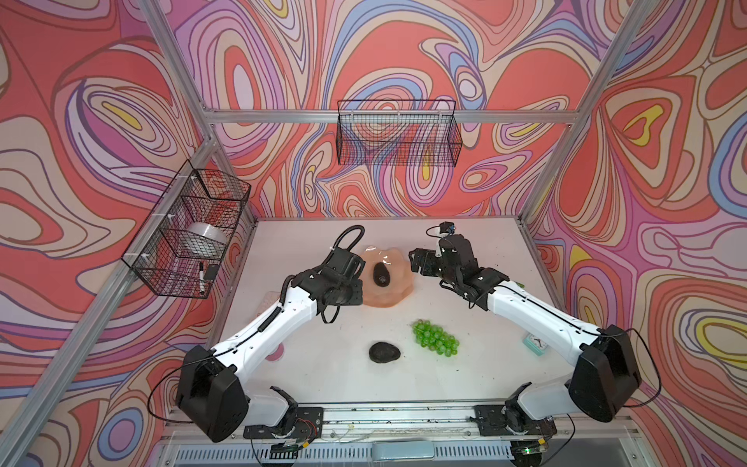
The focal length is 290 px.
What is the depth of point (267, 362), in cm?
83.9
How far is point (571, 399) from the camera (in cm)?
47.7
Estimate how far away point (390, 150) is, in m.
1.04
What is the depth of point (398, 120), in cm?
91.3
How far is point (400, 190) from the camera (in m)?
1.18
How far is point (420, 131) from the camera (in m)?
1.00
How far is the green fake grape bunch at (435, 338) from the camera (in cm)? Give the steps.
Endpoints: (412, 326), (458, 350)
Real size ≈ 14.9 cm
Size in the image = √((458 - 412)² + (350 - 326)²) = 52 px
Distance = focal length · real size / size in the image = 290 · 14.9 / 52 = 83.1 cm
